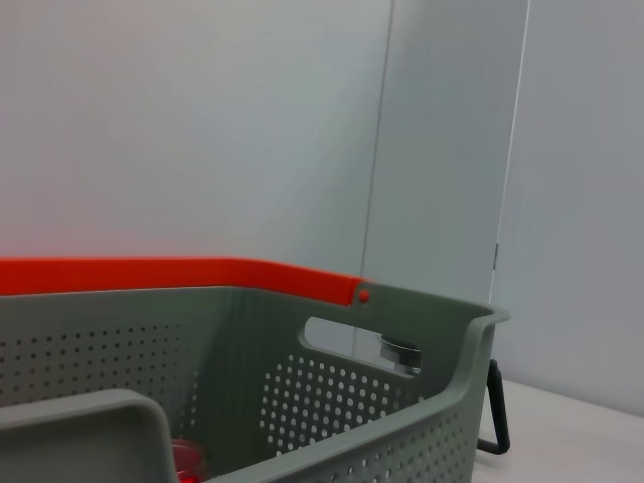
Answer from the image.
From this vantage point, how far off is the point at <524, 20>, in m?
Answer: Somewhere near 0.941 metres.
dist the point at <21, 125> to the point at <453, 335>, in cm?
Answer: Around 31.6 centimetres, point to point.
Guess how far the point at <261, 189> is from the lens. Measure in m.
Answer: About 0.566 metres from the camera.
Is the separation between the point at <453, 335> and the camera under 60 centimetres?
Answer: yep
